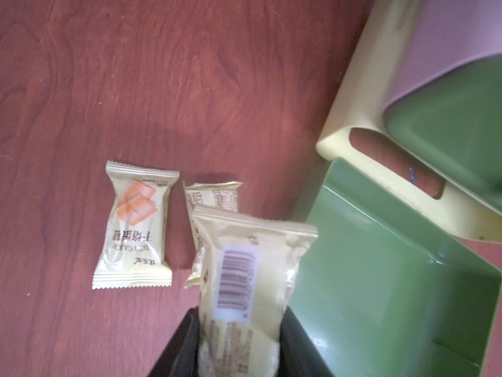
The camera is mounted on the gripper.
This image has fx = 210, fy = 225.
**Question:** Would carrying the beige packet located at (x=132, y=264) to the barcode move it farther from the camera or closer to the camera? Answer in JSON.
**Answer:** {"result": "closer"}

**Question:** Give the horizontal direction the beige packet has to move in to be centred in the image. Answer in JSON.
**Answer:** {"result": "right"}

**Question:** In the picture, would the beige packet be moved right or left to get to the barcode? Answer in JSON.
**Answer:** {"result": "right"}

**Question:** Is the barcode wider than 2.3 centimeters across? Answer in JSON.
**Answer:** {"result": false}

